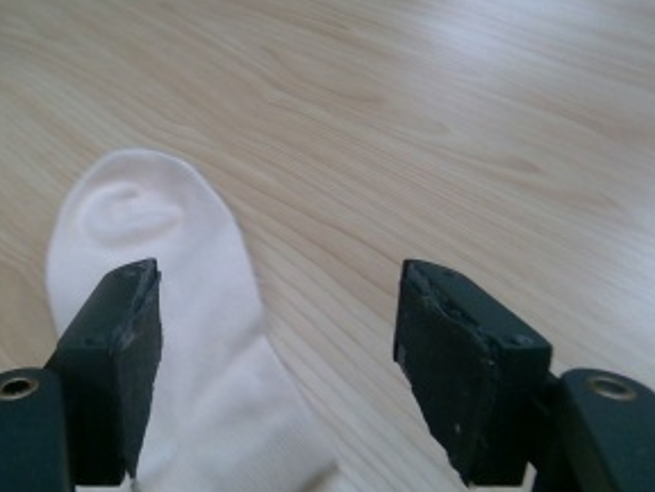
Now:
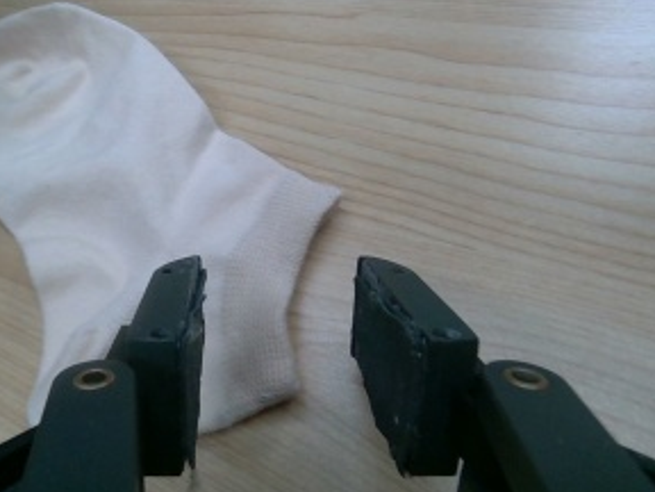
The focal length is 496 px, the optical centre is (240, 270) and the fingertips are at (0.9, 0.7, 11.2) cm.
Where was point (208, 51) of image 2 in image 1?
[286, 247]
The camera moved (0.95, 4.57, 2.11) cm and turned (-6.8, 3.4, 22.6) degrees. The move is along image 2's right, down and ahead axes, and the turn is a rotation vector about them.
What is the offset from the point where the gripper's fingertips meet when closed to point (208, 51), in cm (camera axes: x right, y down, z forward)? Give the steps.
Same point in image 1: (286, 247)
Lens distortion: small
Corrected for the turn = (286, 247) rotated by (6.8, -3.4, -22.6) degrees = (234, 179)
Parallax in y = 179 - 51 = 128 px
Pixels from centre = 179 - 270 = -91 px
Depth = (focal length * move down - pixels from centre * move ahead) / parallax = (496 * 4.57 - (-91) * 2.11) / 128 = (2266.72 - (-192.01)) / 128 = 2458.73 / 128 = 19.2 cm
Right of the camera = (x - centre x) * depth / focal length = (208 - 240) * 19.2 / 496 = -1.2 cm
Down from the camera = (y - centre y) * depth / focal length = (51 - 270) * 19.2 / 496 = -8.5 cm
From the fingertips = (right, down, depth) - fingertips = (-1.2, -8.5, 19.2) - (0.9, 0.7, 11.2) = (-2.1, -9.2, 8.0) cm
Between the fingers? no
